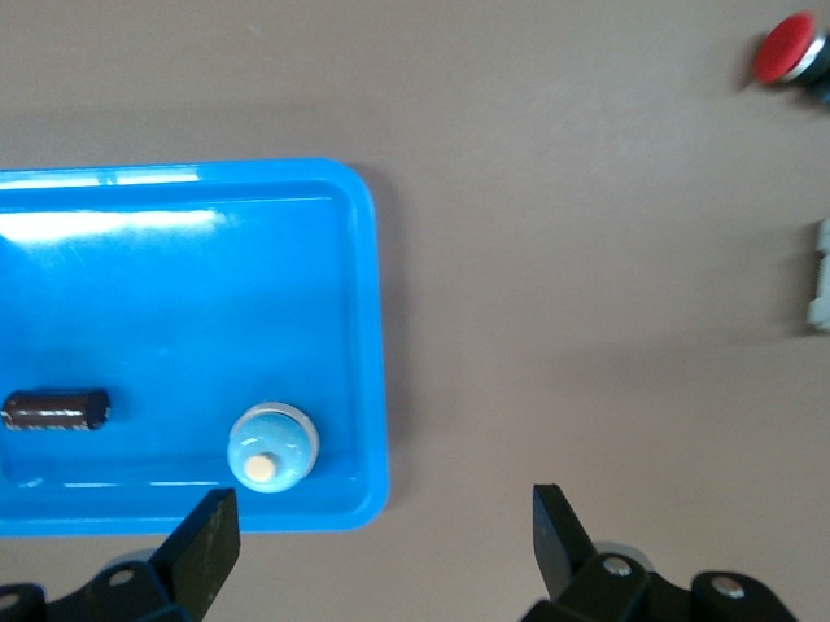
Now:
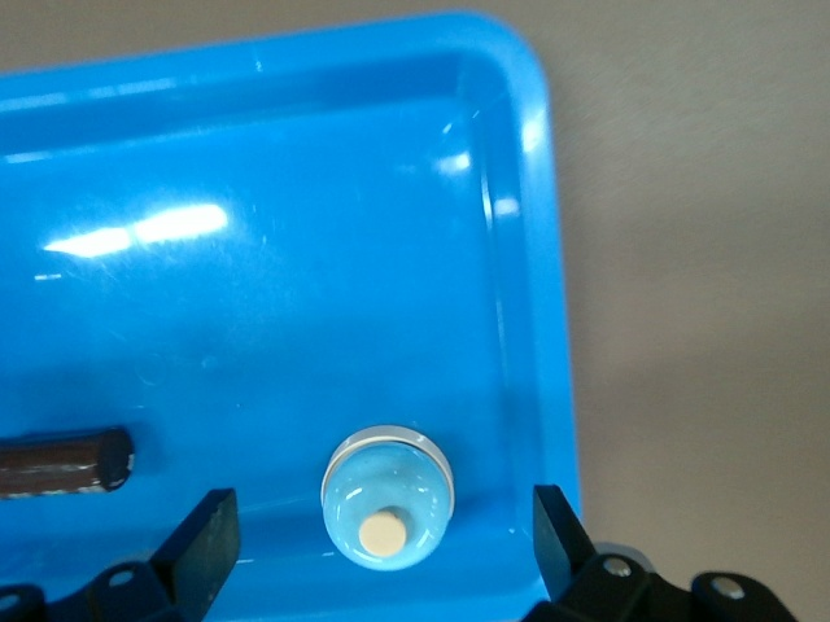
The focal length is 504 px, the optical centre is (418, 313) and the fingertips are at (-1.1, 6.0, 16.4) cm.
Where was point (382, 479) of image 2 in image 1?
[264, 435]
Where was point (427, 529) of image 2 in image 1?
[290, 468]
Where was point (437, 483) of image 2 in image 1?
[300, 441]
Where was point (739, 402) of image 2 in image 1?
[503, 405]
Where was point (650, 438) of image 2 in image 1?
[442, 425]
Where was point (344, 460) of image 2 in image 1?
[245, 421]
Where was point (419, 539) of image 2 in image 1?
[284, 473]
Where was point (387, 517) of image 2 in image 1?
[263, 458]
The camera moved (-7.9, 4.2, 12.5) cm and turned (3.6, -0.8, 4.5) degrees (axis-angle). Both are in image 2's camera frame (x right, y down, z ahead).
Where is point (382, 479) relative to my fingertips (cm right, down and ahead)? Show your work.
Match in image 1: (264, 435)
Lens distortion: small
With the camera's turn undone = (264, 435) rotated by (-3.6, 0.8, -4.5) degrees = (280, 480)
Shift in x = 280 - 382 = -102 px
Pixels from centre = 280 - 418 = -138 px
Depth = (focal length × move right - pixels from centre × move ahead) / shift = (504 × (-7.9) - (-138) × 12.5) / (-102) = (-3981.6 - (-1725)) / (-102) = -2256.6 / (-102) = 22.1 cm
Right of the camera = (x - centre x) × depth / focal length = (382 - 418) × 22.1 / 504 = -1.6 cm
Down from the camera = (y - centre y) × depth / focal length = (479 - 313) × 22.1 / 504 = 7.3 cm
From the fingertips = (right, down, depth) - fingertips = (-1.6, 7.3, 22.1) - (-1.1, 6.0, 16.4) = (-0.5, 1.3, 5.7) cm
Between the fingers? no
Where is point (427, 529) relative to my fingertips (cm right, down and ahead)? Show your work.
Match in image 1: (290, 468)
Lens distortion: small
With the camera's turn undone = (290, 468) rotated by (-3.6, 0.8, -4.5) degrees = (309, 512)
Shift in x = 309 - 427 = -118 px
Pixels from centre = 309 - 418 = -109 px
Depth = (focal length × move right - pixels from centre × move ahead) / shift = (504 × (-7.9) - (-109) × 12.5) / (-118) = (-3981.6 - (-1362.5)) / (-118) = -2619.1 / (-118) = 22.2 cm
Right of the camera = (x - centre x) × depth / focal length = (427 - 418) × 22.2 / 504 = 0.4 cm
Down from the camera = (y - centre y) × depth / focal length = (529 - 313) × 22.2 / 504 = 9.5 cm
From the fingertips = (right, down, depth) - fingertips = (0.4, 9.5, 22.2) - (-1.1, 6.0, 16.4) = (1.5, 3.5, 5.8) cm
Between the fingers? no
